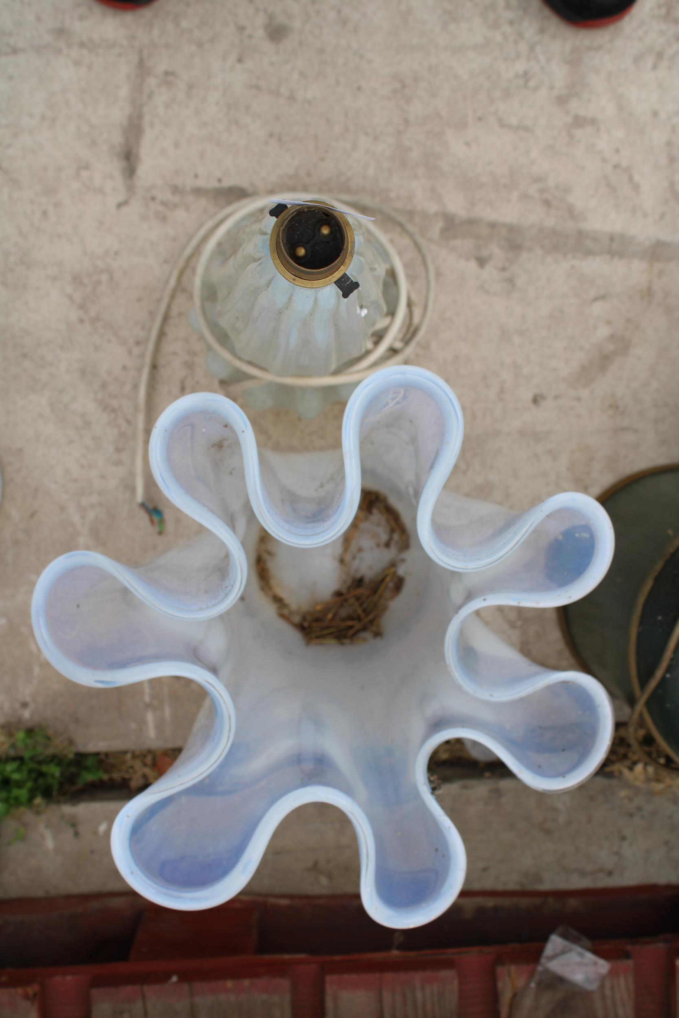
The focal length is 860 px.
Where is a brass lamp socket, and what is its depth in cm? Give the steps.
Location: (312, 244)
Edge pixels: (304, 205), (320, 285)
Size in the image = sqrt((320 - 304)^2 + (285 - 205)^2) = 82 px
Physical size: about 3.0 cm
Distance = focal length * physical size / size in the image = 860 * 3.0 / 82 = 31.5 cm
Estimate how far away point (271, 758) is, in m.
0.36
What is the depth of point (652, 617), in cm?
41.1
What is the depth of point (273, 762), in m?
0.36
